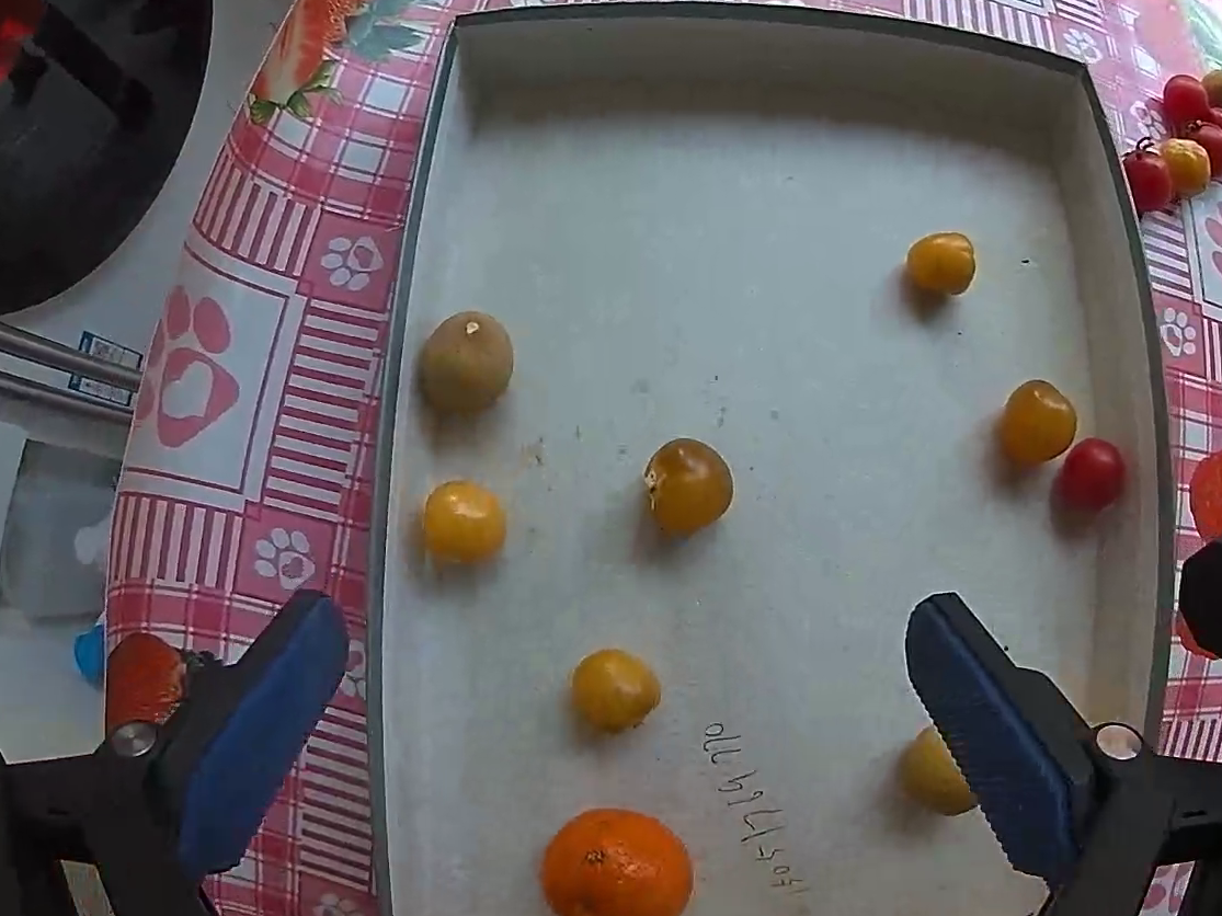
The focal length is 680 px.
For this image, determine the depth of the amber tomato at (687,487). Tell me briefly. It's roughly 16.6 centimetres from the lens.
For this image, determine the depth of the shallow white tray at (729,267). Tell me briefly. It's roughly 19.6 centimetres from the lens.
For this image, determine the depth of the red cherry tomato at (1091,472). Tell me briefly. It's roughly 16.3 centimetres from the lens.
For this image, determine the depth of the tangerine at (616,876). Tell me briefly. It's roughly 13.5 centimetres from the lens.
Planning a pinch grasp: is the amber tomato at (687,487) narrower than the 5 centimetres finger gap? Write 1 for yes and 0 for no. 1
